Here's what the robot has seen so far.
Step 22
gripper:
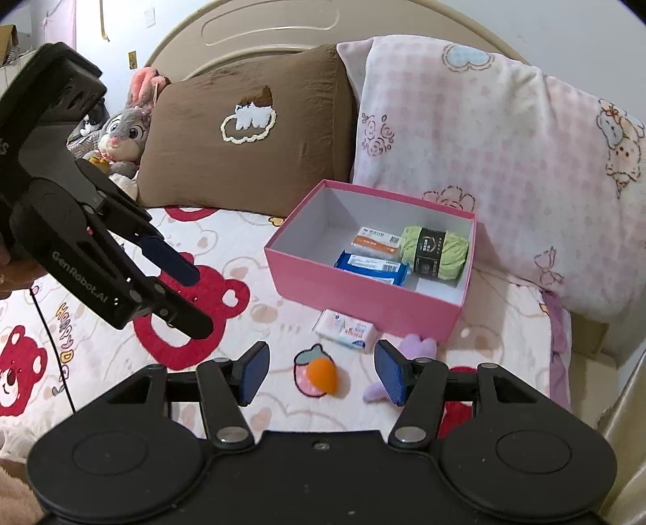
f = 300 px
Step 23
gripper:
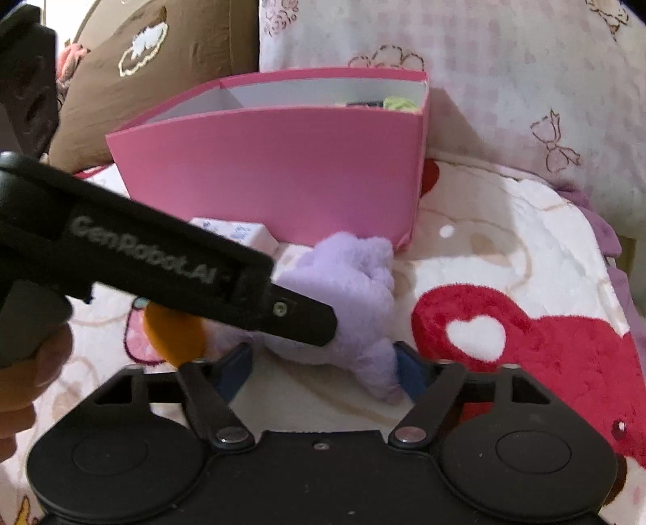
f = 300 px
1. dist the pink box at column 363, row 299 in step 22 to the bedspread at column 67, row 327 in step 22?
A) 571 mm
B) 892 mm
A
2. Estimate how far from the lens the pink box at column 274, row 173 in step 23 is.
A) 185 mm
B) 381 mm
A
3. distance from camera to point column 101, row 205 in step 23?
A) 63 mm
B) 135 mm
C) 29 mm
A
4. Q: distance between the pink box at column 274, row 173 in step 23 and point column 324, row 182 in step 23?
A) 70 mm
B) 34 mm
B
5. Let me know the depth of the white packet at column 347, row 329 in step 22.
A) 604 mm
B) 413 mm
B
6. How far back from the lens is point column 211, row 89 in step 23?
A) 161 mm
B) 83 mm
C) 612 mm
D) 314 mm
D
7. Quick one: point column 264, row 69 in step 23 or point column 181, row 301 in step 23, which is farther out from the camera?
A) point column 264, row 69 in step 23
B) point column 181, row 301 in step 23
A
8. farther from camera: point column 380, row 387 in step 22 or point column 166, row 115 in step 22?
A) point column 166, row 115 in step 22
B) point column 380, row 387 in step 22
A
